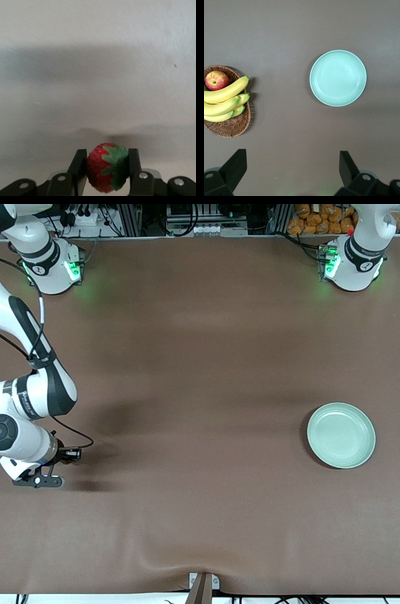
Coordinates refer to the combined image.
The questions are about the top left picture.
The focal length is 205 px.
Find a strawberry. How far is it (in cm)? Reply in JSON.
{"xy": [103, 175], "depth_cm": 13.7}
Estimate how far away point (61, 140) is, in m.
0.19
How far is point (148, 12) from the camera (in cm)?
16.7
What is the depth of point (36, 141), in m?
0.19
